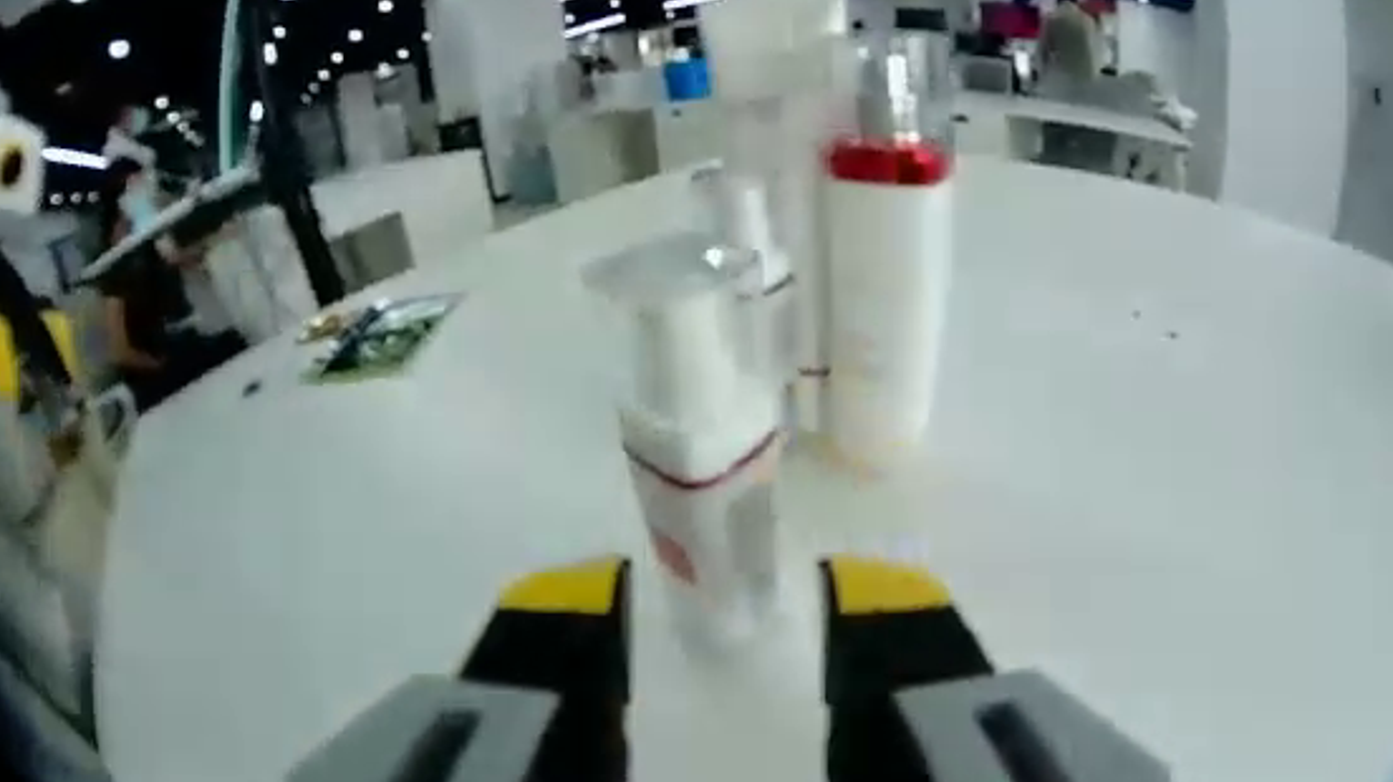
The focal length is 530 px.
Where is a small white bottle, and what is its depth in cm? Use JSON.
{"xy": [702, 432], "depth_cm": 9.9}
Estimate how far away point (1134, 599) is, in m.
0.122
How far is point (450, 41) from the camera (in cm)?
375.5
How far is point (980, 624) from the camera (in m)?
0.133
